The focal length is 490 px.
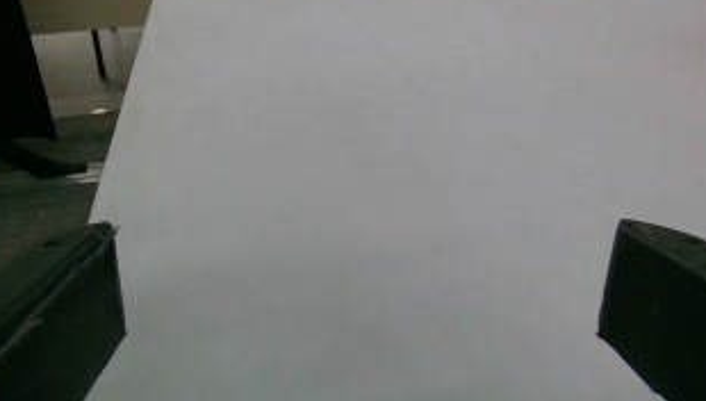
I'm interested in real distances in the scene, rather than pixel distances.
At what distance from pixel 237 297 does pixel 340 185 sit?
80mm

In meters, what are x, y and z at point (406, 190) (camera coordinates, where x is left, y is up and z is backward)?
(-0.025, 0.005, -0.237)

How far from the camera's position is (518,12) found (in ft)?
1.431

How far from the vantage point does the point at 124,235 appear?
199 mm

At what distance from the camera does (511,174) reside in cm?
25.3

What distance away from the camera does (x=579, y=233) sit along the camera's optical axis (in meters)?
0.221

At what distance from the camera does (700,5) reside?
472mm

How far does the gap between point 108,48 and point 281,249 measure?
1311 mm

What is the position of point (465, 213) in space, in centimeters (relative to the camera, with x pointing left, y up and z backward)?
(-5.0, -0.6, -22.7)

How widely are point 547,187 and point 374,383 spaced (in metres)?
0.140

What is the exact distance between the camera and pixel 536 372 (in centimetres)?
16.5

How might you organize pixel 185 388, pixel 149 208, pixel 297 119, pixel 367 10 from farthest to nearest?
pixel 367 10, pixel 297 119, pixel 149 208, pixel 185 388

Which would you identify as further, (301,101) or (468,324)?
(301,101)

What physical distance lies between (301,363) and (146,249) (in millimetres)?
82

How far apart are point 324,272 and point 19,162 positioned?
41.19 inches

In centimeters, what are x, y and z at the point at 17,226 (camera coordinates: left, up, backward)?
(63.3, -4.9, -87.3)

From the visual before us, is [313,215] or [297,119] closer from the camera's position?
[313,215]

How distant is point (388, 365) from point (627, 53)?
0.331m

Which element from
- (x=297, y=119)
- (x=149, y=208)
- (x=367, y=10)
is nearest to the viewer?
(x=149, y=208)

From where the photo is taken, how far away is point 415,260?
202 millimetres

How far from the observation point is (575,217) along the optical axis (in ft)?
0.755

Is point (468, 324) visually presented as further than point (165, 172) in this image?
No

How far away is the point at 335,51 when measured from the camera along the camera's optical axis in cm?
35.4
